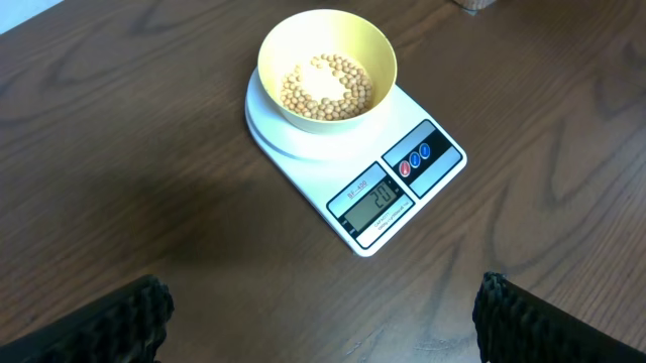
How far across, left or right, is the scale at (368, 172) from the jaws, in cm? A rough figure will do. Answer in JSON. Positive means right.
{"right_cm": 4}
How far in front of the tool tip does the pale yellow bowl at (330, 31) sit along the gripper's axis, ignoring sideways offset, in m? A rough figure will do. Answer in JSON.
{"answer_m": 0.27}
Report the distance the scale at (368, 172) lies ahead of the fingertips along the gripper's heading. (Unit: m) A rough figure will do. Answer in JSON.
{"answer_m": 0.21}
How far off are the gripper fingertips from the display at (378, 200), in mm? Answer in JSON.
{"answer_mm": 216}
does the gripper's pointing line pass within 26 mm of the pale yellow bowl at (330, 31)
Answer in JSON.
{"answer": false}
